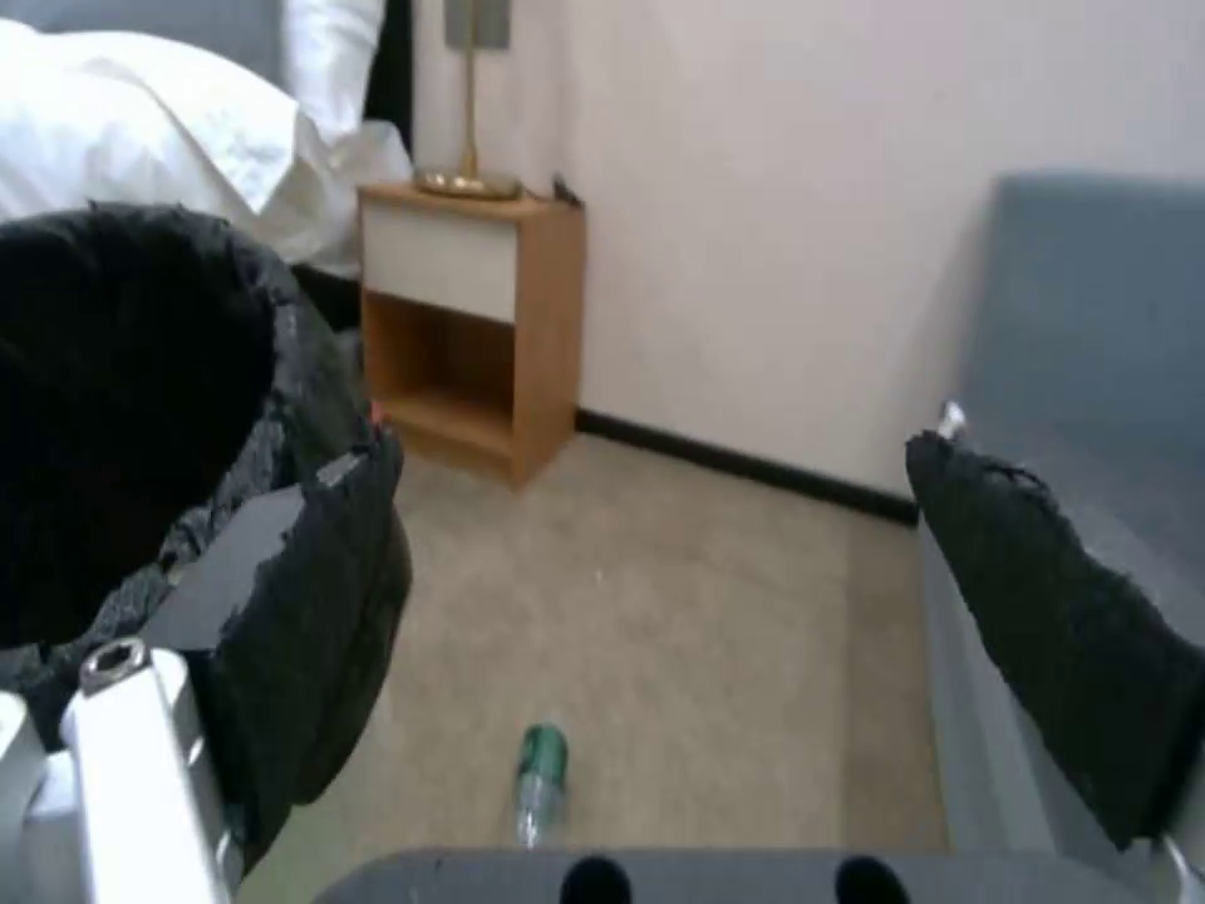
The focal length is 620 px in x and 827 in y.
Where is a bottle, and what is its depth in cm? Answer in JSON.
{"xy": [546, 748], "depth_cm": 70.3}
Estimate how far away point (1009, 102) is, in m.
1.111
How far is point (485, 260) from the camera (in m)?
1.216
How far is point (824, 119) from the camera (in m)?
1.233
